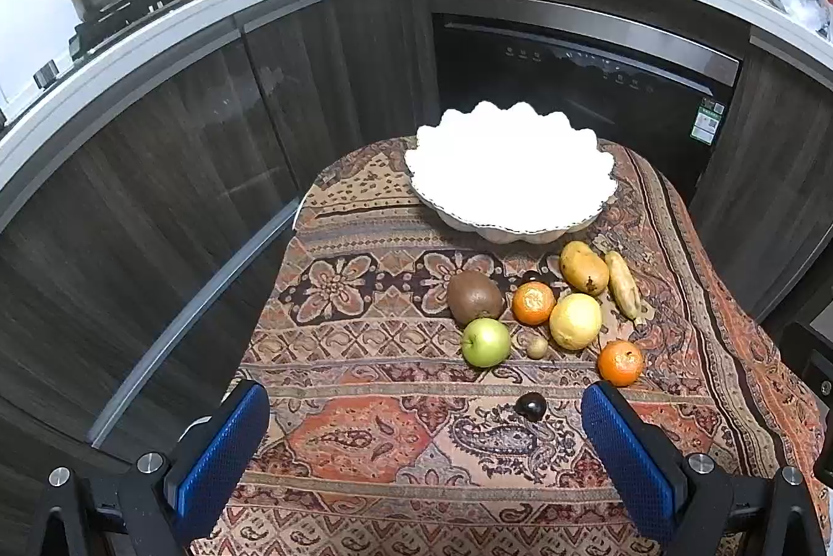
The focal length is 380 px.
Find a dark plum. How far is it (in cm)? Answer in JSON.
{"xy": [531, 406], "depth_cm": 32.4}
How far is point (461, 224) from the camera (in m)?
0.433
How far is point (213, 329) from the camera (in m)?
0.573
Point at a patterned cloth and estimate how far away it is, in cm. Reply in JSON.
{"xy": [367, 448], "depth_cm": 32.7}
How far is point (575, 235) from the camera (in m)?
0.468
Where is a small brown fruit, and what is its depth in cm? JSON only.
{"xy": [536, 345], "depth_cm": 36.3}
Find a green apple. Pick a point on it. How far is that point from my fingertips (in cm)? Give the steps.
Where the fingertips would meet: at (424, 374), depth ≈ 13.1 cm
Green apple: at (486, 341), depth ≈ 34.7 cm
Ahead = object depth − fingertip depth = 34.7 − 13.1 = 21.6 cm
Right of the fingertips ≈ 5.7 cm
Down from the fingertips ≈ 2.6 cm
Distance = √(ahead² + right² + down²) = √(21.6² + 5.7² + 2.6²) = 22.5 cm
